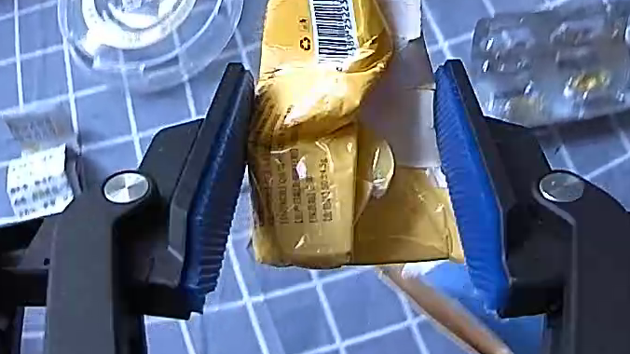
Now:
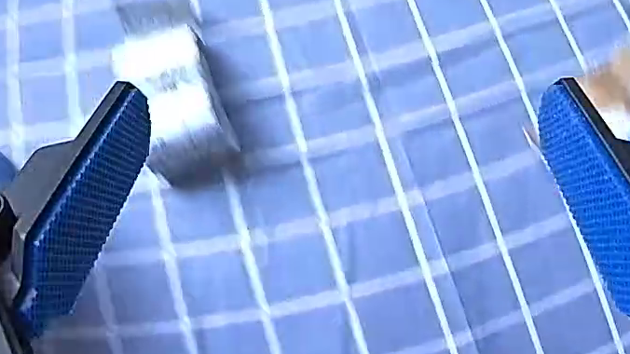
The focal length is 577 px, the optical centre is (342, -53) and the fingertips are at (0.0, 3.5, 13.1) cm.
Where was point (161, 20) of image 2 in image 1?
[46, 133]
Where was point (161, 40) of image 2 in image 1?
[47, 153]
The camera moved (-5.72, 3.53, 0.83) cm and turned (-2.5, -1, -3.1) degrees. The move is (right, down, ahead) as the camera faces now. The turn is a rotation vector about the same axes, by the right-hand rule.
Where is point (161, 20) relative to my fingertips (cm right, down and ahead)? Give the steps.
In image 1: (46, 133)
Lens distortion: too large to triangulate
Depth: about 20.4 cm
Right of the camera: about -6.7 cm
Down from the camera: about 2.7 cm
Offset = (right, down, depth) - fingertips = (-6.7, 2.7, 20.4) - (0.0, 3.5, 13.1) = (-6.7, -0.8, 7.3) cm
Between the fingers? no
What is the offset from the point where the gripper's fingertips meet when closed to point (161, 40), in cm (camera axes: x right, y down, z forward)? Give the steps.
In image 1: (47, 153)
Lens distortion: too large to triangulate
Depth: about 19.2 cm
Right of the camera: about -6.3 cm
Down from the camera: about 3.2 cm
Offset = (right, down, depth) - fingertips = (-6.3, 3.2, 19.2) - (0.0, 3.5, 13.1) = (-6.3, -0.3, 6.1) cm
Between the fingers? no
